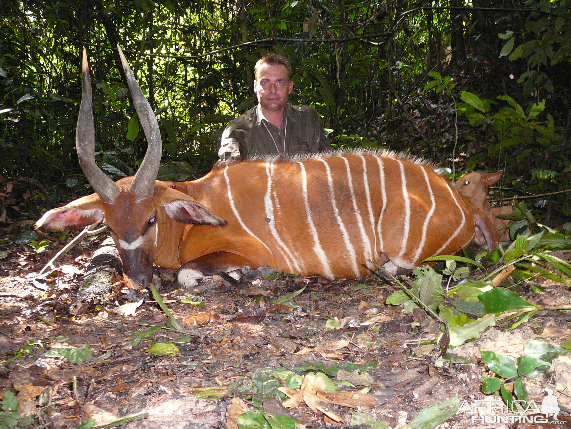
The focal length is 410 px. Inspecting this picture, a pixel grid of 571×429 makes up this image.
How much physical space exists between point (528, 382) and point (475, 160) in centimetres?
332

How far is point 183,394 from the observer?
5.54 ft

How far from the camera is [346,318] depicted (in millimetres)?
2453

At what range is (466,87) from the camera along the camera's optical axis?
7.41 meters

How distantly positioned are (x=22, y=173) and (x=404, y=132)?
6.38 m

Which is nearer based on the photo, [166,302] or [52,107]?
[166,302]

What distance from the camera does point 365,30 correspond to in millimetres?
6602

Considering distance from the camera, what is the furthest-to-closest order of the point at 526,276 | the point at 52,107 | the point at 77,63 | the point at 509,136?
the point at 77,63
the point at 52,107
the point at 509,136
the point at 526,276

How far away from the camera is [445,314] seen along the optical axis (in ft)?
7.04

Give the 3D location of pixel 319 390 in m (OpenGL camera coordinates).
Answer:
(0.14, -0.72, -1.68)

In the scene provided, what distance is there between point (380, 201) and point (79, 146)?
7.58 ft

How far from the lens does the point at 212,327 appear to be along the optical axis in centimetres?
240

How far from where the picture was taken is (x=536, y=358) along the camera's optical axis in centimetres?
173

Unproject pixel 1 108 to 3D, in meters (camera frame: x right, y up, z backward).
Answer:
(-4.03, 1.49, -5.82)

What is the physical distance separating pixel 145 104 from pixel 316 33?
3.51m

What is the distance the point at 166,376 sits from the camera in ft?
6.03

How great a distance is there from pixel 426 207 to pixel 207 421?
2449 millimetres

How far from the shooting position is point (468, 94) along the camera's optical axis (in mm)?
3812

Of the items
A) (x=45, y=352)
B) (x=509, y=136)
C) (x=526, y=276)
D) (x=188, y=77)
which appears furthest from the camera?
(x=188, y=77)

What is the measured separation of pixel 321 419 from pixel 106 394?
0.91 metres

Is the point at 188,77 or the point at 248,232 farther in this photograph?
the point at 188,77

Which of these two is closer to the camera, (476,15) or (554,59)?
(554,59)

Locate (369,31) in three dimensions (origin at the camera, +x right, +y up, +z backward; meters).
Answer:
(1.50, 3.24, -7.29)
